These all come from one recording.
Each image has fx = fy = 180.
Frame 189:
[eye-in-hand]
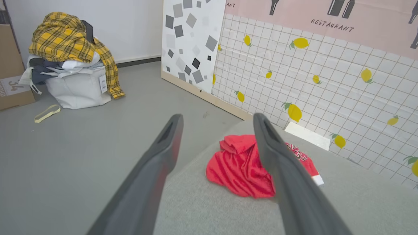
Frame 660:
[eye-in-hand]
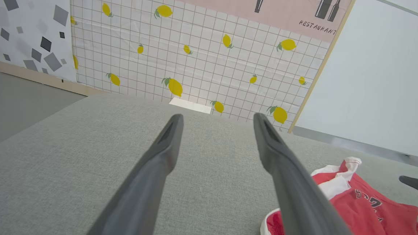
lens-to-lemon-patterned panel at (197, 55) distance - 85.7 cm
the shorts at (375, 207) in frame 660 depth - 24.8 cm
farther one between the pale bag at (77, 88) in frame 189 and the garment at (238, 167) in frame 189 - the pale bag
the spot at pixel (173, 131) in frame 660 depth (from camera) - 9.2 cm
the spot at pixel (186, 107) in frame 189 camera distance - 125.4 cm
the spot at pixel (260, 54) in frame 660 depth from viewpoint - 82.4 cm
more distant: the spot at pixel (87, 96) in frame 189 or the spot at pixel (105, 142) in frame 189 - the spot at pixel (87, 96) in frame 189
